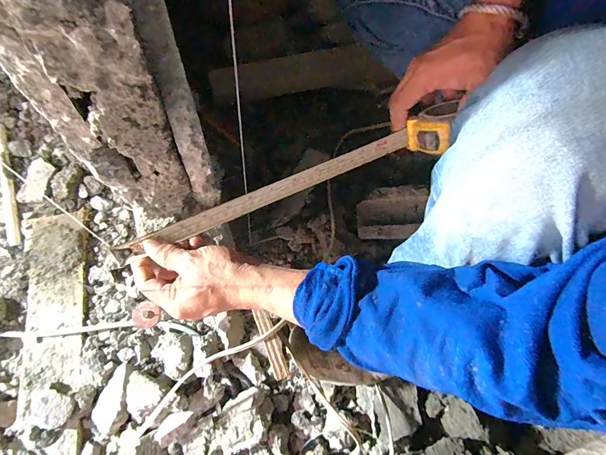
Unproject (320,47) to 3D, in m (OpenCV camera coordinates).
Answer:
(0.035, -0.386, 0.735)

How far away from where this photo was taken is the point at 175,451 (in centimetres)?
51.3

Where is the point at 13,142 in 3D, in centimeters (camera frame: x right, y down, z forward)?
(-63.2, -18.4, 69.0)

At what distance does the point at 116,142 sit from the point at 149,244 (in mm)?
128

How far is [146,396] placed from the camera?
19.18 inches

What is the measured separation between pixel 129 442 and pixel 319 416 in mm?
296

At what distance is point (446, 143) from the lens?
0.34 metres

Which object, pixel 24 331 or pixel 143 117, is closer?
pixel 143 117

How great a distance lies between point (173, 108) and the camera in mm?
235

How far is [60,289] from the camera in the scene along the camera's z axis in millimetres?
591

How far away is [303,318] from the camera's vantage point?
0.910ft

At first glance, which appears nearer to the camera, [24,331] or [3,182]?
[24,331]

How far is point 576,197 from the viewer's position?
178 mm

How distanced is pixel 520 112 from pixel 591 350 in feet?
0.41

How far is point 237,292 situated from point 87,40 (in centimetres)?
20.9

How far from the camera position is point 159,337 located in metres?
0.56

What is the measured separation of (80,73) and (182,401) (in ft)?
1.54

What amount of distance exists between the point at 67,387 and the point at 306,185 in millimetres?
538

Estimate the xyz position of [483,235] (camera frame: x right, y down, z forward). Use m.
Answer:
(0.110, 0.005, 0.220)

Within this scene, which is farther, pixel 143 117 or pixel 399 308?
pixel 399 308

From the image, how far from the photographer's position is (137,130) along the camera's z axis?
0.731 feet

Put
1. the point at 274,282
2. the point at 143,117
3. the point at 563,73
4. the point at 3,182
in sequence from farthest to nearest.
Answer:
1. the point at 3,182
2. the point at 274,282
3. the point at 143,117
4. the point at 563,73

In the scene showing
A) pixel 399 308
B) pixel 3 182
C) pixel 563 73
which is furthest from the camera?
pixel 3 182
